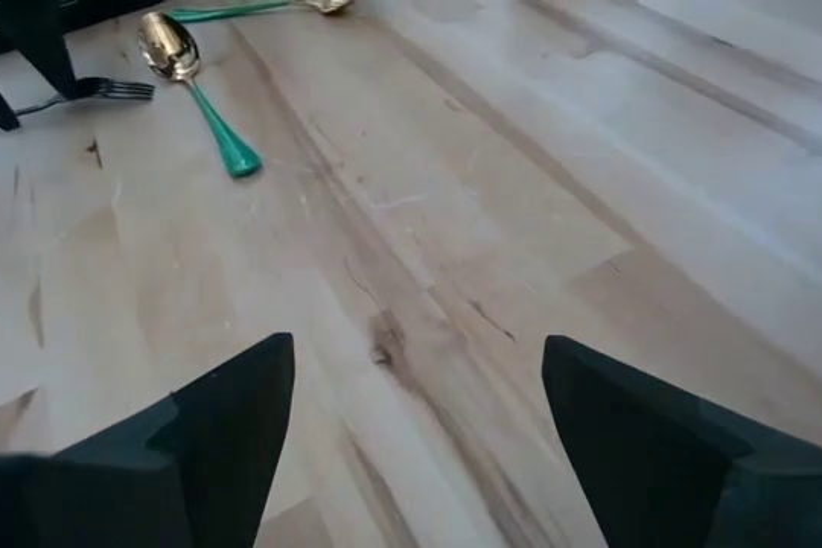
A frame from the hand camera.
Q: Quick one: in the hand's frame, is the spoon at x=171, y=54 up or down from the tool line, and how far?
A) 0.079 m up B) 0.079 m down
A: A)
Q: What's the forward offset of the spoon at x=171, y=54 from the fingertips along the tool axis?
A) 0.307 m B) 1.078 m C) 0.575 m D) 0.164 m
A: A)
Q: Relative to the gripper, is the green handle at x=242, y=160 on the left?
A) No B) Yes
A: B)
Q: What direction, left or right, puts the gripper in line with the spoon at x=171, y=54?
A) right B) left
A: B)
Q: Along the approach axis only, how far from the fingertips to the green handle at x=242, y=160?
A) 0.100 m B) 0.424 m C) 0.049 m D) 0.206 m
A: D)
